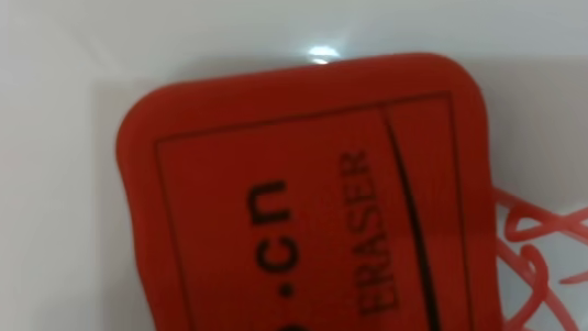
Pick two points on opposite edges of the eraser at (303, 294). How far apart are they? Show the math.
True size ~ 5.5 cm
Edge pixels: (151, 307), (496, 279)
Size in pixels = sqrt((496 - 151)**2 + (307 - 279)**2) = 346 px
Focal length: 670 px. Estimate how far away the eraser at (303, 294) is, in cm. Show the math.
Distance = focal length * true size / size in pixels = 670 * 5.5 / 346 = 10.7 cm
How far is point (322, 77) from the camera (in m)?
0.10
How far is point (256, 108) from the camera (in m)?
0.10
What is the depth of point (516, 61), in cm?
13.5
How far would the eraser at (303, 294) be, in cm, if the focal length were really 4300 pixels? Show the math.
Distance = focal length * true size / size in pixels = 4300 * 5.5 / 346 = 68.4 cm
